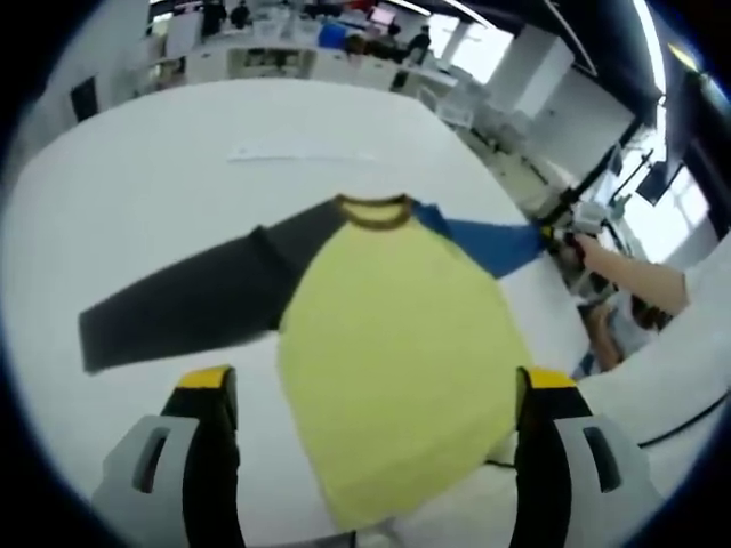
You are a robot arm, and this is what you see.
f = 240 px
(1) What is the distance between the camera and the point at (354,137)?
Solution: 20.5 inches
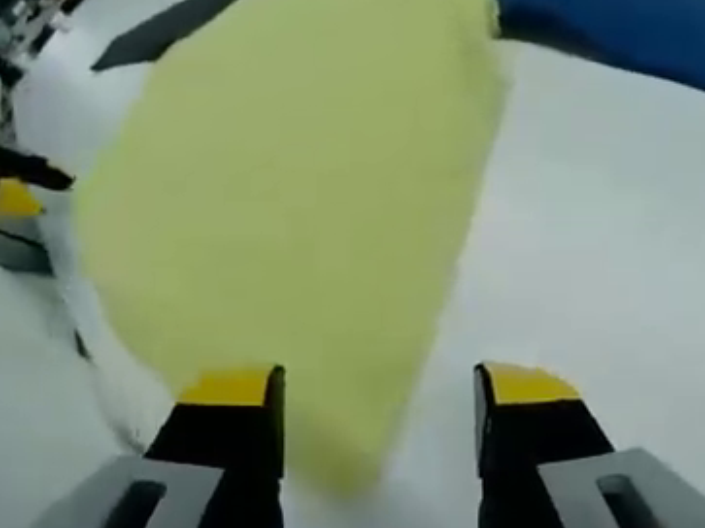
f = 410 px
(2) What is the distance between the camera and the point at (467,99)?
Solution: 7.1 inches
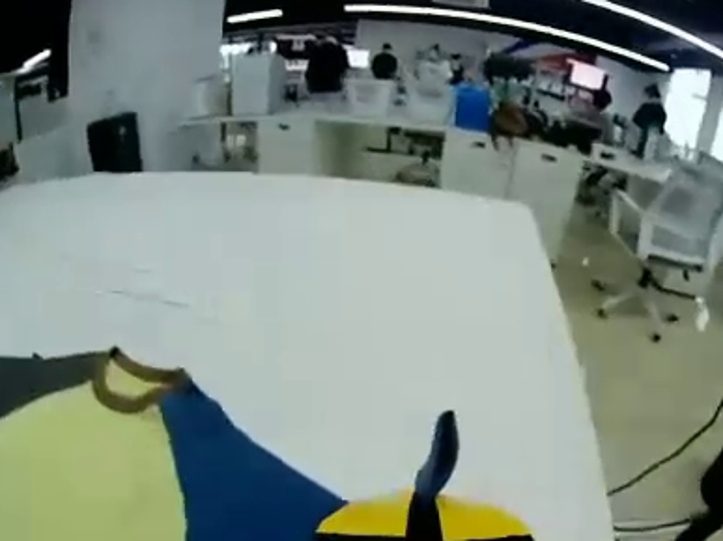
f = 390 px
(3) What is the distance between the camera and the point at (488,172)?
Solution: 82.7 inches
